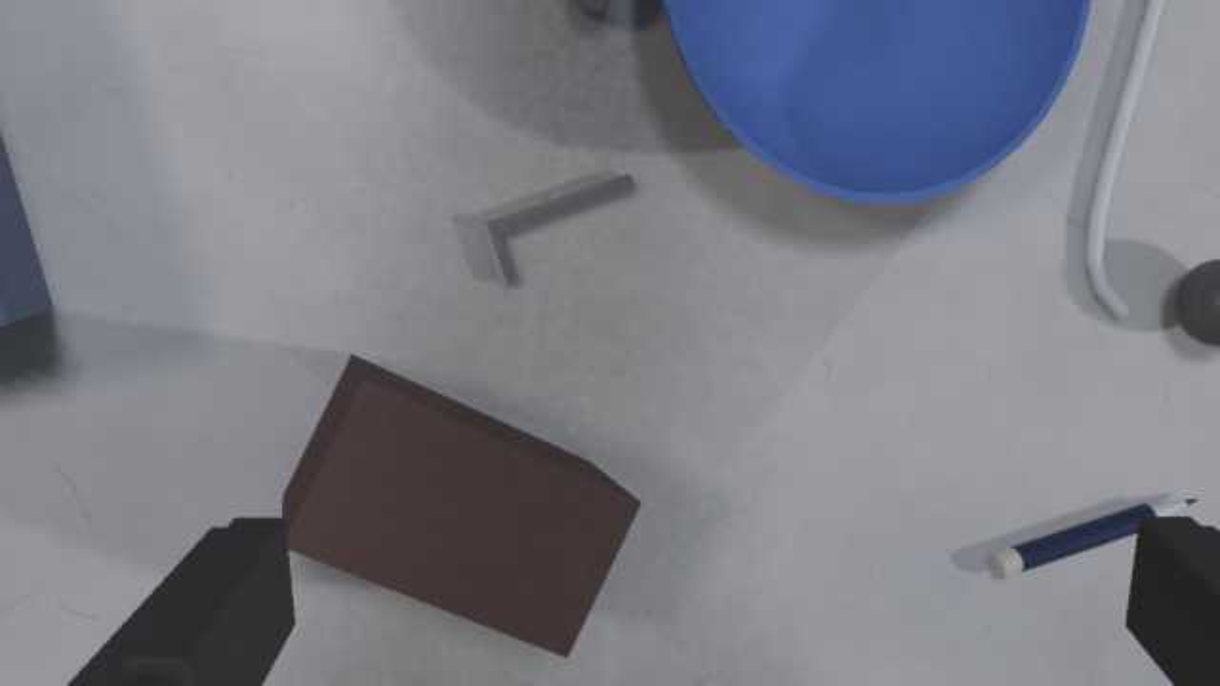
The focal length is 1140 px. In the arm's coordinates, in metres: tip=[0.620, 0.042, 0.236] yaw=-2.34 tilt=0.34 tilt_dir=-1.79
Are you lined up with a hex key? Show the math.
Hex key: pixel (544, 216)
Going straight down, the gripper lands at: (447, 352)
Error right in the image ~ 0.032 m
Error up in the image ~ 0.045 m
Image right, in the arm's axes = (cos(yaw), sin(yaw)) = (cos(-2.34), sin(-2.34)) = (-0.696, -0.718)
Image up, in the arm's axes = (-sin(yaw), cos(yaw)) = (0.718, -0.696)
Move = error right * image right + error up * image up = 0.032 * (-0.696, -0.718) + 0.045 * (0.718, -0.696) = (0.010, -0.054) m
New position = tip + move = (0.620, 0.042) + (0.010, -0.054) = (0.630, -0.012) m
Length of the move = sqrt(0.010**2 + (-0.054)**2) = 0.055 m
Lined up (within 0.02 m)? 0.055 >= 0.02, so no
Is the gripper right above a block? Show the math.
Block: pixel (456, 509)
Going straight down, the gripper lands at: (447, 352)
Error right in the image ~ -0.006 m
Error up in the image ~ -0.038 m
Image right, in the arm's axes = (cos(yaw), sin(yaw)) = (cos(-2.34), sin(-2.34)) = (-0.696, -0.718)
Image up, in the arm's axes = (-sin(yaw), cos(yaw)) = (0.718, -0.696)
Move = error right * image right + error up * image up = -0.006 * (-0.696, -0.718) + (-0.038) * (0.718, -0.696) = (-0.023, 0.031) m
New position = tip + move = (0.620, 0.042) + (-0.023, 0.031) = (0.597, 0.073) m
Length of the move = sqrt((-0.023)**2 + 0.031**2) = 0.039 m
Lined up (within 0.02 m)? 0.039 >= 0.02, so no
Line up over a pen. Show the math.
Pen: pixel (1077, 538)
Going straight down, the gripper lands at: (447, 352)
Error right in the image ~ 0.242 m
Error up in the image ~ -0.080 m
Image right, in the arm's axes = (cos(yaw), sin(yaw)) = (cos(-2.34), sin(-2.34)) = (-0.696, -0.718)
Image up, in the arm's axes = (-sin(yaw), cos(yaw)) = (0.718, -0.696)
Move = error right * image right + error up * image up = 0.242 * (-0.696, -0.718) + (-0.080) * (0.718, -0.696) = (-0.226, -0.118) m
New position = tip + move = (0.620, 0.042) + (-0.226, -0.118) = (0.394, -0.076) m
Length of the move = sqrt((-0.226)**2 + (-0.118)**2) = 0.255 m
Already lined up (within 0.02 m)? 0.255 >= 0.02, so no
